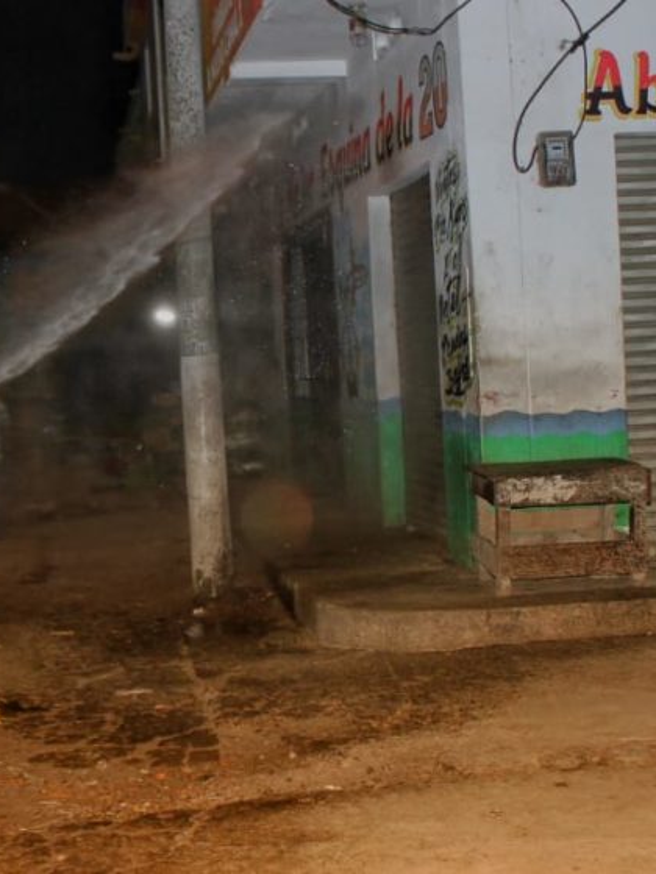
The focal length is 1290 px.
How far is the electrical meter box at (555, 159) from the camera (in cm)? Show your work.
Edges: (556, 130), (556, 187)
Real span ≈ 35.5 cm
Span in pixels = 187 - 130 = 57 px
Depth = focal length * real span / span in pixels = 1290 * 35.5 / 57 = 803.4 cm
